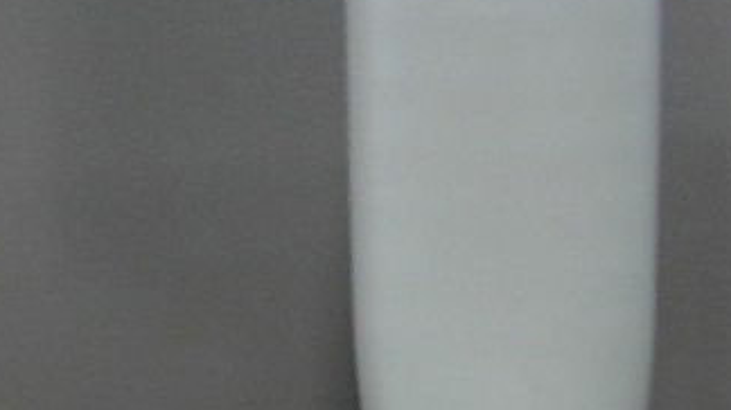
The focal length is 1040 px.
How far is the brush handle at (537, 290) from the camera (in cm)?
13.3
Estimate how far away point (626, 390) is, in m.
0.13
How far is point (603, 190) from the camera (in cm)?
12.5
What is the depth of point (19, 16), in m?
0.34
